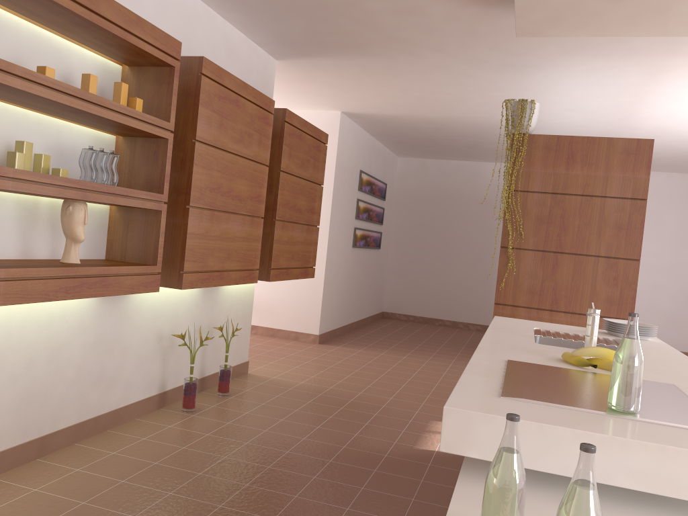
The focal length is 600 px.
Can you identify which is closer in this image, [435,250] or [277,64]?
[277,64]

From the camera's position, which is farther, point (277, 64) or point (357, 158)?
point (357, 158)

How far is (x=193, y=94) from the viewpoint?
3.05 metres

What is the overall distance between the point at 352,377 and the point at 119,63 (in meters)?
3.09

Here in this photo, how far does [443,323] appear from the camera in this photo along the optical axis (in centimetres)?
899

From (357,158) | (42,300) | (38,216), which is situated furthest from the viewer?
(357,158)

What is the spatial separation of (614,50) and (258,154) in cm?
234

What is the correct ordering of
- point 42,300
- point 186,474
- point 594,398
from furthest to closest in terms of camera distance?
point 186,474, point 42,300, point 594,398

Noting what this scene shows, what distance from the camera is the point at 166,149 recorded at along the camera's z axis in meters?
2.83

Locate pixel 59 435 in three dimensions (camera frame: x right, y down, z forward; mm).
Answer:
(-1359, 846, 2847)

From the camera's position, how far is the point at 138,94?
288 cm

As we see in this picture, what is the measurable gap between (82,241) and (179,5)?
166cm

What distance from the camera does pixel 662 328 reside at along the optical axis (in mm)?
8123

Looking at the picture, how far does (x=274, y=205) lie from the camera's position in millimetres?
4116

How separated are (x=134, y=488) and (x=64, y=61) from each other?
1847 mm

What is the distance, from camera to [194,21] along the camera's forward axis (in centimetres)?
357

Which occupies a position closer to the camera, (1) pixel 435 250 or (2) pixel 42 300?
(2) pixel 42 300

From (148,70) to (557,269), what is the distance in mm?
2862

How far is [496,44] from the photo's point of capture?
3.86 metres

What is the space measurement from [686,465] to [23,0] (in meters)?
2.44

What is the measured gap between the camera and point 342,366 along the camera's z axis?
5391 mm

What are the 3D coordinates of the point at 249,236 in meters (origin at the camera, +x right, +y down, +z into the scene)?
(-0.59, -0.14, 3.75)

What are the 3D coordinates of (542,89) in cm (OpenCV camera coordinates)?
(159, -135, 478)
